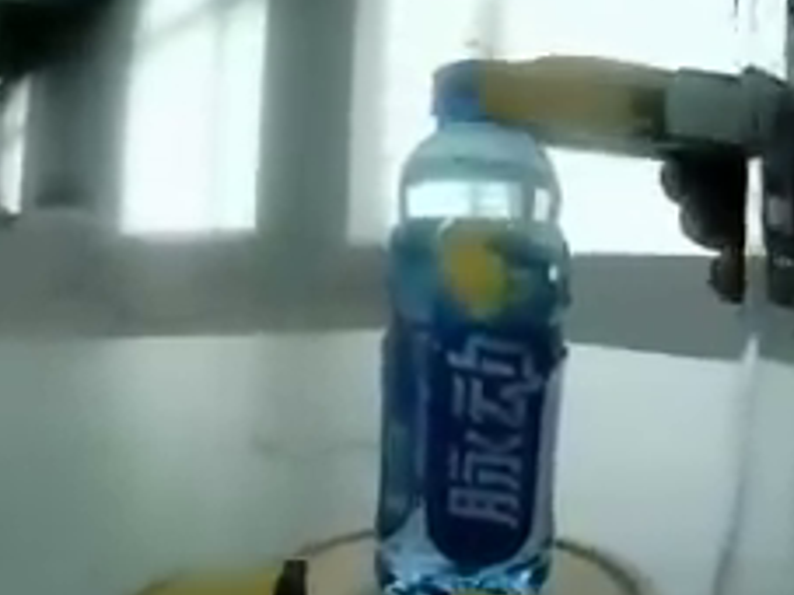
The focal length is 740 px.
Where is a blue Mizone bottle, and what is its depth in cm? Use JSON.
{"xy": [480, 260], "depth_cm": 24.9}
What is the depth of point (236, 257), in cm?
300.9
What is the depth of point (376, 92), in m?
2.419
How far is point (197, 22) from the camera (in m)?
3.525
